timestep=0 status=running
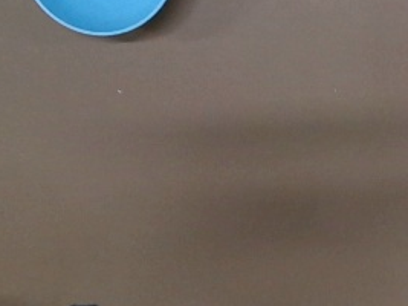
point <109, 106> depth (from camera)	597 millimeters
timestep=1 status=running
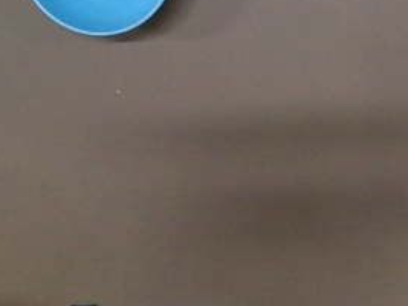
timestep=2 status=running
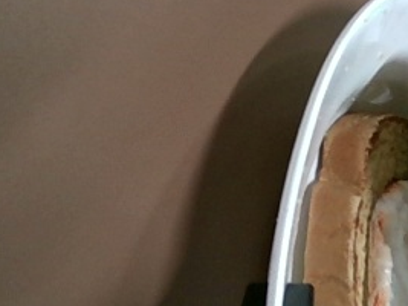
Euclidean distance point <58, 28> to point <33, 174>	32 millimeters
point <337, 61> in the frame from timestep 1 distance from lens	543 millimeters
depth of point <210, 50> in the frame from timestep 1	564 millimeters
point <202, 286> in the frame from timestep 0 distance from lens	628 millimeters
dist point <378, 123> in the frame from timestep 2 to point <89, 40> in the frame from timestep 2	101 millimeters
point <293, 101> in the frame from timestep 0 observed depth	561 millimeters
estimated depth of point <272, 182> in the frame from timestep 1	585 millimeters
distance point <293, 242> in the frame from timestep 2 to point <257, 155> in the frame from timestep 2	30 millimeters
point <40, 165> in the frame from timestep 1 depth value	627 millimeters
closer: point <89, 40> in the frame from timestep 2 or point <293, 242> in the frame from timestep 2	Point <89, 40> in the frame from timestep 2
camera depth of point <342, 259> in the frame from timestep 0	591 millimeters
